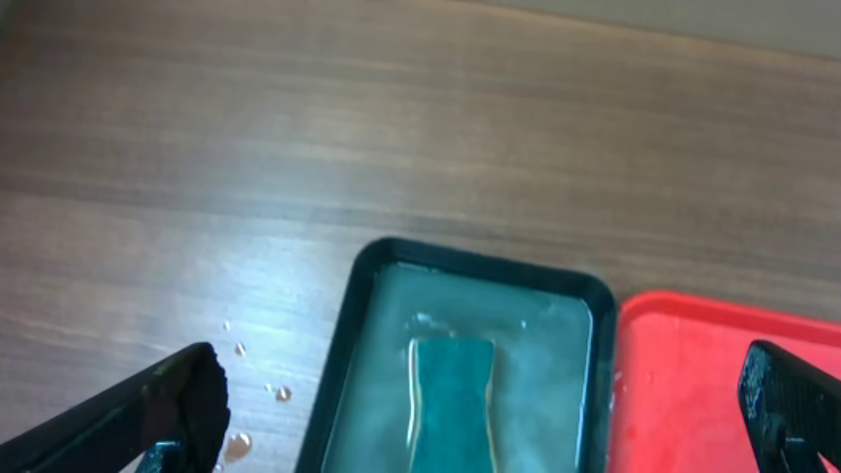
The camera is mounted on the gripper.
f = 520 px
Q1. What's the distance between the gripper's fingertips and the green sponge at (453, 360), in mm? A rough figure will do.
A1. Roughly 266 millimetres.

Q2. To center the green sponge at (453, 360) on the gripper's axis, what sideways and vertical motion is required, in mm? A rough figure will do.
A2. Left 20 millimetres, then down 186 millimetres.

